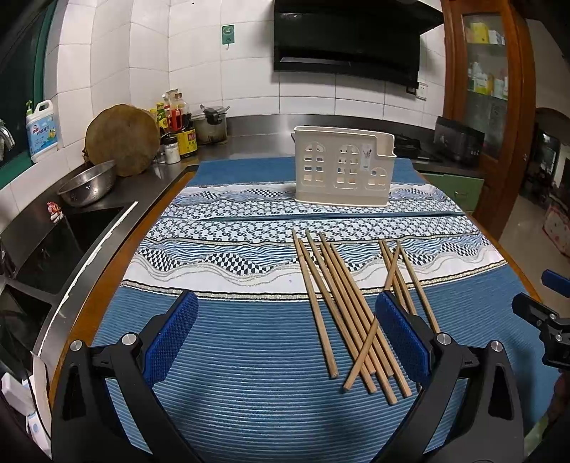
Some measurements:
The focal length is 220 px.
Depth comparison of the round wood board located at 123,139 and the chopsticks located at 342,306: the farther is the round wood board.
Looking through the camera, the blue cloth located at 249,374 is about 0.173 m away.
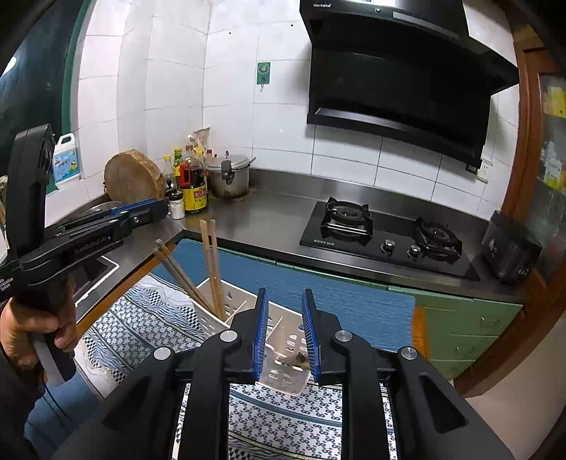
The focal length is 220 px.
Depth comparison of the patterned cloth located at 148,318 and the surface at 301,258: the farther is the surface at 301,258.
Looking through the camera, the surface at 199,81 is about 0.909 m away.
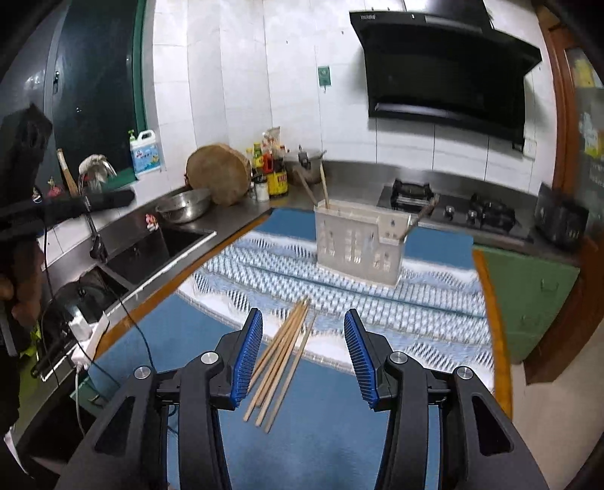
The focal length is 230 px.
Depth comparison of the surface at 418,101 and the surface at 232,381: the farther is the surface at 418,101.
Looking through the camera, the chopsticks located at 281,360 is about 0.337 m away.
